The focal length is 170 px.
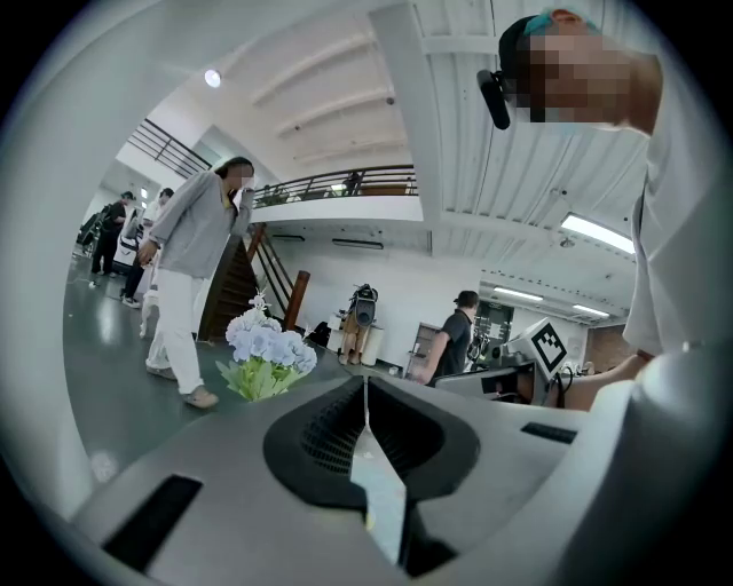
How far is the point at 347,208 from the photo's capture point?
2720 millimetres

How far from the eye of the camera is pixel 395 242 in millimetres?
3413

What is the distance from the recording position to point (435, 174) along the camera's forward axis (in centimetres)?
149.9

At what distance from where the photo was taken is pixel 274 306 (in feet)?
10.429

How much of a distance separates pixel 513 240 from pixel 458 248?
988mm

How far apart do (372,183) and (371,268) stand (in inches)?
65.15

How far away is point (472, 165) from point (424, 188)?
57.5cm

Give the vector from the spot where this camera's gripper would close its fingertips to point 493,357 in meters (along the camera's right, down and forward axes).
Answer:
(0.191, 0.048, 0.117)

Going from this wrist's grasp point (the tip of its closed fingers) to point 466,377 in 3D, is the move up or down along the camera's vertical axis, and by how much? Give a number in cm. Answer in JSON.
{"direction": "down", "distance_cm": 4.7}

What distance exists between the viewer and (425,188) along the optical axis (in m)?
1.713

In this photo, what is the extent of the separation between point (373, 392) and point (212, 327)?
91.86 inches

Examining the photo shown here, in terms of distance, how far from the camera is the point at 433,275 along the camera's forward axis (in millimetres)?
3190

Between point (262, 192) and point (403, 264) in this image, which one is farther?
point (262, 192)

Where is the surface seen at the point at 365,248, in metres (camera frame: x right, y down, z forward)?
(-0.007, -0.960, 3.654)

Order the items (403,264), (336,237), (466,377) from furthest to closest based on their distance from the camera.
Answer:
1. (336,237)
2. (403,264)
3. (466,377)

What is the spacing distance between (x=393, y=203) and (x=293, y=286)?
209.4 centimetres

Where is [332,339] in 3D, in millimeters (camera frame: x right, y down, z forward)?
(-634, 872, 3184)

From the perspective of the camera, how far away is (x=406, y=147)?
11.629 ft

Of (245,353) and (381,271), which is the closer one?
(245,353)

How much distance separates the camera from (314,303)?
368.4 centimetres

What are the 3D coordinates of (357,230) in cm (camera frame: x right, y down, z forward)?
(-16.8, -127.0, 337.3)

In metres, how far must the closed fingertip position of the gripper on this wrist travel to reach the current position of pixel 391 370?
3.114

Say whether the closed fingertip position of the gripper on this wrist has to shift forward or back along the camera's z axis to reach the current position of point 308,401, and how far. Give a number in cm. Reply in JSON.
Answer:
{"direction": "back", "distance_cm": 3.4}

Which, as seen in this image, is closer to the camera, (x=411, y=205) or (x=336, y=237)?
(x=411, y=205)

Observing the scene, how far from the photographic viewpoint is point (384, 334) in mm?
3184

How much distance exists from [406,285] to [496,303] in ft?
11.420

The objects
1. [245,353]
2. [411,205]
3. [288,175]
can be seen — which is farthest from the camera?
[288,175]
